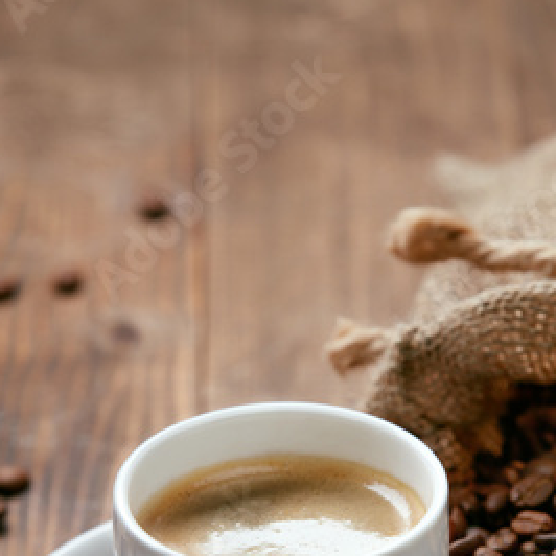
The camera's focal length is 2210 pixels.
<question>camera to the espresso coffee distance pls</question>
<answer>45 centimetres.</answer>
